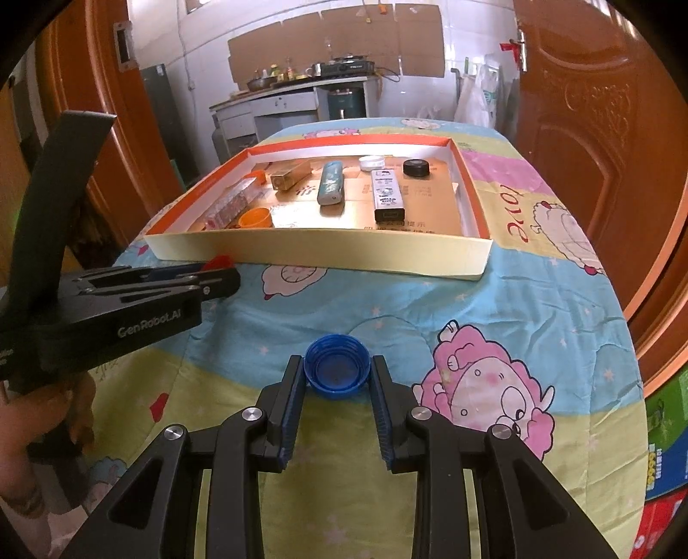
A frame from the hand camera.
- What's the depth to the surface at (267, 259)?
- 7.5 inches
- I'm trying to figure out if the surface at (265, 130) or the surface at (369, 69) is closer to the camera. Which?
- The surface at (369, 69)
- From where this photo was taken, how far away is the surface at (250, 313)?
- 6.5 inches
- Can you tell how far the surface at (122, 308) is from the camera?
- 3.0 inches
